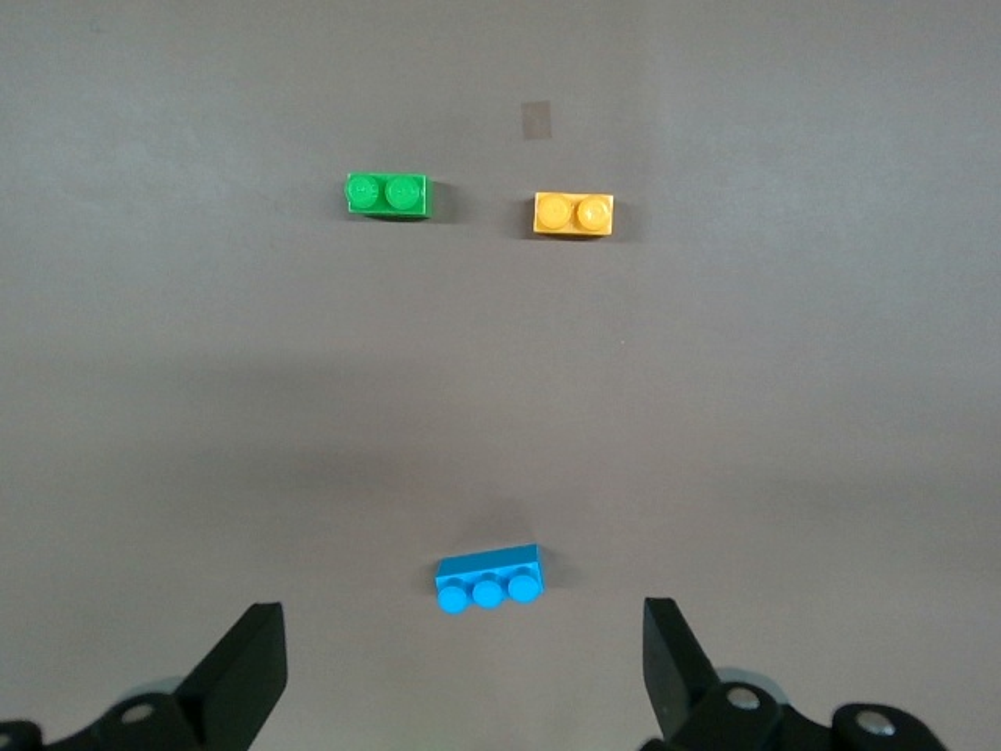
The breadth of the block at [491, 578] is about 0.05 m.
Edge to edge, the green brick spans 0.03 m.
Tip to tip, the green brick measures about 0.07 m.
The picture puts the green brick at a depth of 0.48 m.
